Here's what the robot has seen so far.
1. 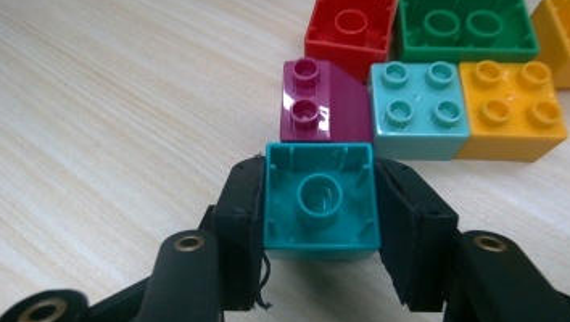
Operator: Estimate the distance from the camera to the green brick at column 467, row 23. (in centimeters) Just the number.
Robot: 13.3
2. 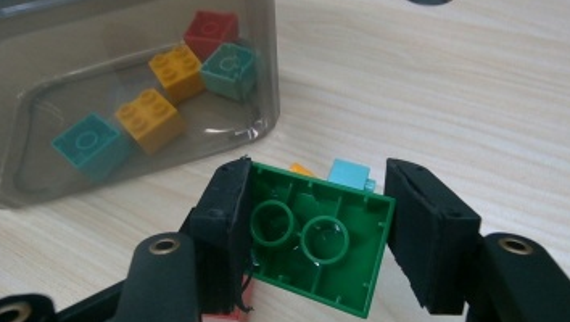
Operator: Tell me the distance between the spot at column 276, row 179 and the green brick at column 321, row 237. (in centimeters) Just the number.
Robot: 2.0
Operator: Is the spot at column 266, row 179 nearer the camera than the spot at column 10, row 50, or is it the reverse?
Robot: spot at column 266, row 179
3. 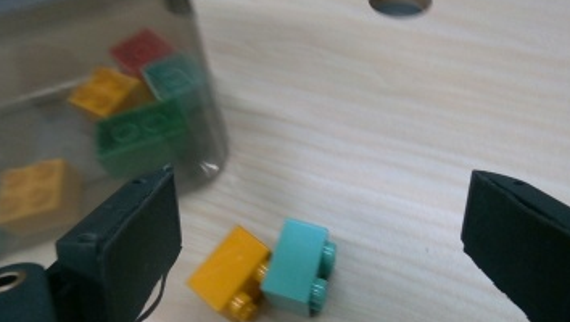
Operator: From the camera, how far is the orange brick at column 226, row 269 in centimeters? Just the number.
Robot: 14.2
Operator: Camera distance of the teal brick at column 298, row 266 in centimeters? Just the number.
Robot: 13.9
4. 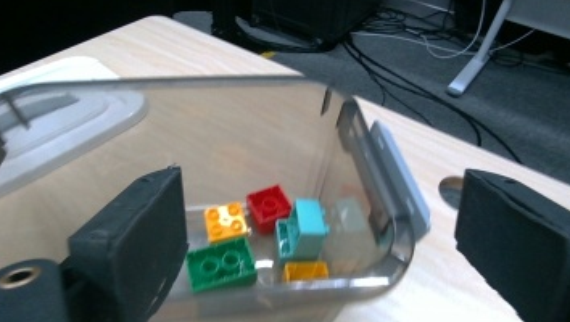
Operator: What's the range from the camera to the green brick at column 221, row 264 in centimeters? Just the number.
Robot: 26.4
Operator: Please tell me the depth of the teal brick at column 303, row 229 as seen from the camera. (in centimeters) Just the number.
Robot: 24.7
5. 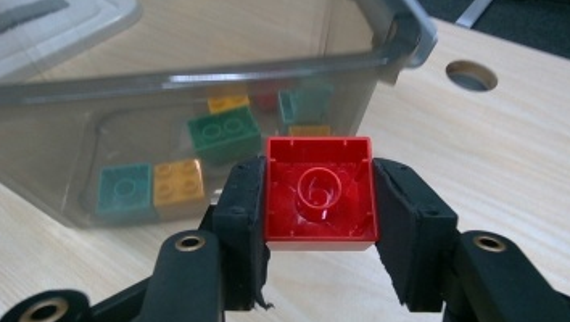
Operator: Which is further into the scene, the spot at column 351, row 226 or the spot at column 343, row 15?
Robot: spot at column 343, row 15
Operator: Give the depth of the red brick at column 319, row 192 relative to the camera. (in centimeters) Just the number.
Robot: 10.1
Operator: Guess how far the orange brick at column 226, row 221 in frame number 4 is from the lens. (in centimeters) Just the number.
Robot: 29.1
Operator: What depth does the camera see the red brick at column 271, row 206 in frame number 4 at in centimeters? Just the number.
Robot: 30.2
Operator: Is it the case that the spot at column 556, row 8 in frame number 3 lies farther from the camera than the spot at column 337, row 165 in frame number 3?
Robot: Yes.
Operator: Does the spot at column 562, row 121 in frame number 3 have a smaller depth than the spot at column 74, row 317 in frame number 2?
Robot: No.
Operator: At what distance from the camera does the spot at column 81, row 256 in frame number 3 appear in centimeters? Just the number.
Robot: 6.2
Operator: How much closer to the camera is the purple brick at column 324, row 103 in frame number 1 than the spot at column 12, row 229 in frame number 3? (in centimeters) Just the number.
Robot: 7.6
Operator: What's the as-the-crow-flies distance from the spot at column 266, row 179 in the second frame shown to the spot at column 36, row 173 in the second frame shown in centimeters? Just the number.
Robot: 16.9
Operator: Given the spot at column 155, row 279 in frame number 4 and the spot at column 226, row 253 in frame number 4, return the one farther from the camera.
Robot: spot at column 226, row 253 in frame number 4
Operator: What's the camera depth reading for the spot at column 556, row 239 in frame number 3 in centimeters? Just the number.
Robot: 6.6
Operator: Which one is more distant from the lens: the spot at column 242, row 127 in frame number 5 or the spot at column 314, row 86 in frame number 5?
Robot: spot at column 242, row 127 in frame number 5
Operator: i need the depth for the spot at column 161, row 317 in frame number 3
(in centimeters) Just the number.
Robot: 16.4
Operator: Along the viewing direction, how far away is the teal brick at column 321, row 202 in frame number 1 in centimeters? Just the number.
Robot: 9.1
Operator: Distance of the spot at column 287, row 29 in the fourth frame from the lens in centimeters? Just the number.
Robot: 184.4
